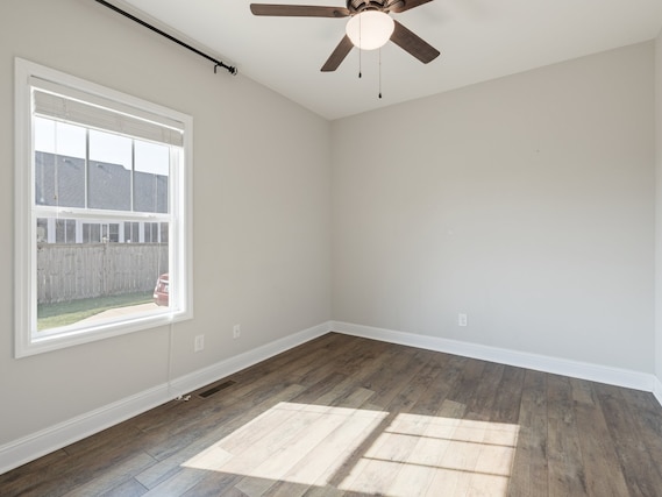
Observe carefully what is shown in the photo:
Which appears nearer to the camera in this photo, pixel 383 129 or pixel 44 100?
pixel 44 100

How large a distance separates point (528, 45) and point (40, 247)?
3.77 metres

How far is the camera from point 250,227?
127 inches

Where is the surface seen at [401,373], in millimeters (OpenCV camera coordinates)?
(663, 1151, 2970)

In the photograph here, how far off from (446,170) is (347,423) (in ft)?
8.62

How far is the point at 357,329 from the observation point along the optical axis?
4.09 meters

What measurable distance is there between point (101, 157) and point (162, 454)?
1.91 metres

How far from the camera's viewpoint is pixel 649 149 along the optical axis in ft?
8.14

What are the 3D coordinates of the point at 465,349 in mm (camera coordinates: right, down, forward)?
(1418, 1058, 3330)

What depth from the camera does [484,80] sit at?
3.17 m

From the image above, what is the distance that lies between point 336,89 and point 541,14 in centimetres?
185

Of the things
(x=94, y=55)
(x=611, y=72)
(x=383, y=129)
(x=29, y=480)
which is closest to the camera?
(x=29, y=480)

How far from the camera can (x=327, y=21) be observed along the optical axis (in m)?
2.34

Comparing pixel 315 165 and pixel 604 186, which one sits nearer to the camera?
pixel 604 186

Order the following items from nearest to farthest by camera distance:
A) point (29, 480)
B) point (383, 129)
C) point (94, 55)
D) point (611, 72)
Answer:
point (29, 480) → point (94, 55) → point (611, 72) → point (383, 129)

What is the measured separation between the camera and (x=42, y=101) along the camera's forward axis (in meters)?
1.95

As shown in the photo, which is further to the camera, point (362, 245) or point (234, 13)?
point (362, 245)

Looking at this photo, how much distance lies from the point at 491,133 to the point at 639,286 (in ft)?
6.01

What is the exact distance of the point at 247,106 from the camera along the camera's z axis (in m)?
3.16

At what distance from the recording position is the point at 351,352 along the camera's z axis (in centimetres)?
352

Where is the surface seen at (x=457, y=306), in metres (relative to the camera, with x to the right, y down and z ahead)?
(1.35, 0.62, 3.38)

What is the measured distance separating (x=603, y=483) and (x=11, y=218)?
3424mm

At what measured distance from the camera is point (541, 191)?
2.92 meters
